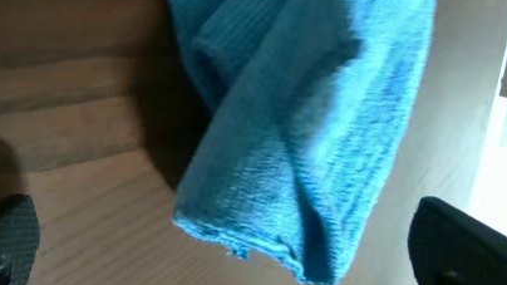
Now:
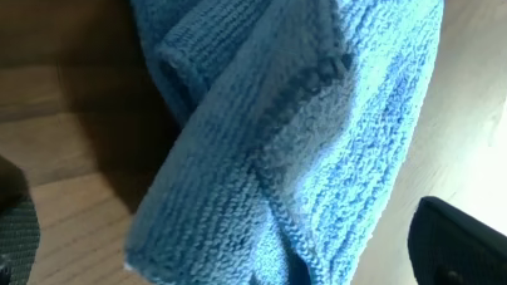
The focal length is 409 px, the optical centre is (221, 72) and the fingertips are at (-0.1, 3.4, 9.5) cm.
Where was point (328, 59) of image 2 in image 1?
[344, 44]
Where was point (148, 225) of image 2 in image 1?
[199, 183]
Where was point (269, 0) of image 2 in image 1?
out of view
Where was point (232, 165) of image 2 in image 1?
[266, 133]
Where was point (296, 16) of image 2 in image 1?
[313, 9]
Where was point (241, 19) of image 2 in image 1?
[263, 14]
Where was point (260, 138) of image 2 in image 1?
[290, 109]
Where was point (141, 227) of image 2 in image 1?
[192, 186]
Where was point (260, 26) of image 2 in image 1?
[280, 19]
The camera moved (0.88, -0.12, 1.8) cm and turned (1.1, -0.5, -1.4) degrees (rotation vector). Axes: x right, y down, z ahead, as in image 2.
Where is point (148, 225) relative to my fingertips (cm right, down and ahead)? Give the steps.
Same point in image 1: (199, 183)
Lens distortion: small
Without the rotation = (199, 183) rotated by (-1.1, 0.5, 1.4) degrees = (200, 191)
Disparity in x = 200 − 148 = 52 px
Pixels from centre = 200 − 221 = -21 px
Depth = (focal length × move right − pixels from centre × move ahead) / disparity = (409 × 0.88 − (-21) × 1.8) / 52 = (359.92 − (-37.8)) / 52 = 397.72 / 52 = 7.6 cm
Right of the camera = (x − centre x) × depth / focal length = (148 − 221) × 7.6 / 409 = -1.4 cm
Down from the camera = (y − centre y) × depth / focal length = (225 − 72) × 7.6 / 409 = 2.8 cm
From the fingertips = (right, down, depth) − fingertips = (-1.4, 2.8, 7.6) − (-0.1, 3.4, 9.5) = (-1.3, -0.6, -1.9) cm
Between the fingers? maybe
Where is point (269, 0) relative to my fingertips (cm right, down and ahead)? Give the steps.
Same point in image 1: out of view, so can't triangulate
Depth ≈ 10.4 cm
Right of the camera = (x − centre x) × depth / focal length = (269 − 221) × 10.4 / 409 = 1.2 cm
Down from the camera = (y − centre y) × depth / focal length = (0 − 72) × 10.4 / 409 = -1.8 cm
From the fingertips = (right, down, depth) − fingertips = (1.2, -1.8, 10.4) − (-0.1, 3.4, 9.5) = (1.3, -5.2, 0.9) cm
Between the fingers? no
